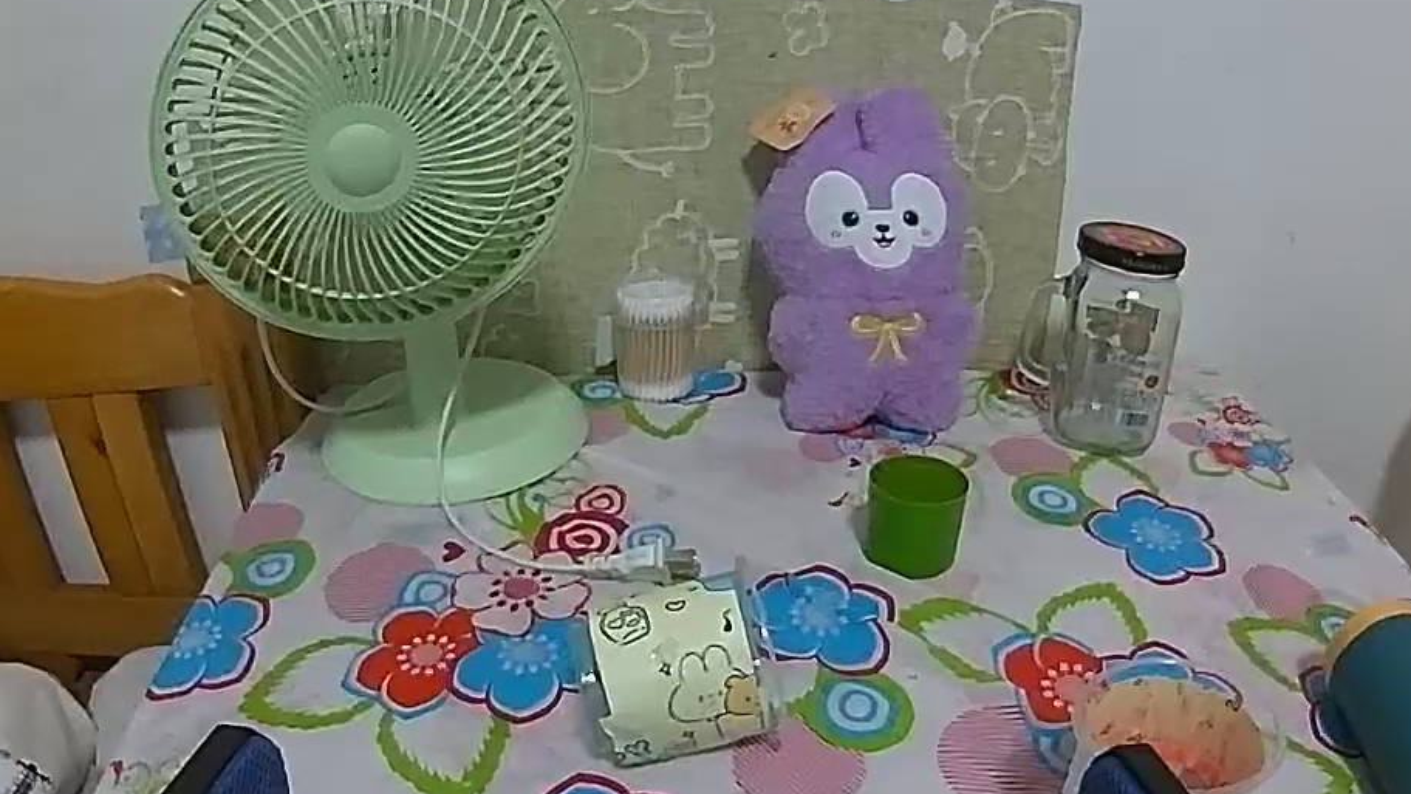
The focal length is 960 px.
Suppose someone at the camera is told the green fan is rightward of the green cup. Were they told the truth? no
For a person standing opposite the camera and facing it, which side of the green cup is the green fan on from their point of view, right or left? right
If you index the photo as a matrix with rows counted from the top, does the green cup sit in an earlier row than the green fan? no
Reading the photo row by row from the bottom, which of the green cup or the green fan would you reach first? the green cup
